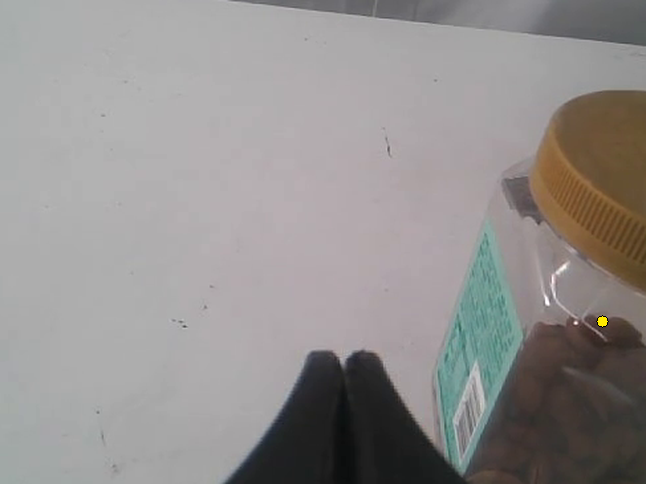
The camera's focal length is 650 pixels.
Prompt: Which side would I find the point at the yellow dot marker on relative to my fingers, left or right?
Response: Right.

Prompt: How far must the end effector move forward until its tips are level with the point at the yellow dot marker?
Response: Roughly 5.8 cm.

